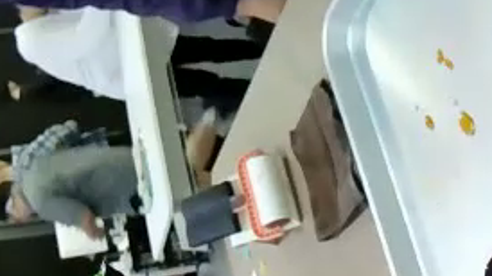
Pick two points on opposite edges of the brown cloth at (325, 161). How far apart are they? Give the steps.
True size ≈ 16.9 cm
Edge pixels: (308, 100), (344, 228)
Apparent size = √((344 - 308)² + (228 - 100)²) = 133 px
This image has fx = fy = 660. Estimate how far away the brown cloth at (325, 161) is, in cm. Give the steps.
Depth = focal length × true size / apparent size = 660 × 16.9 / 133 = 83.9 cm
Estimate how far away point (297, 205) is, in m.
0.948
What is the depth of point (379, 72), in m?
0.677
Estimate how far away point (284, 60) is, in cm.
94.9
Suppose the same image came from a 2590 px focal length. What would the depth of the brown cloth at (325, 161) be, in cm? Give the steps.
Depth = focal length × true size / apparent size = 2590 × 16.9 / 133 = 329.1 cm
